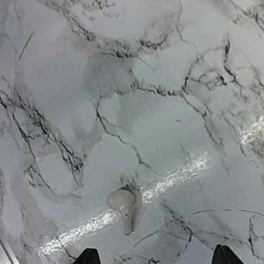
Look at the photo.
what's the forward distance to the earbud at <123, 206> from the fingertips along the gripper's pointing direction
6.5 centimetres
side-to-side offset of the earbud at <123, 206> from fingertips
2.2 centimetres left
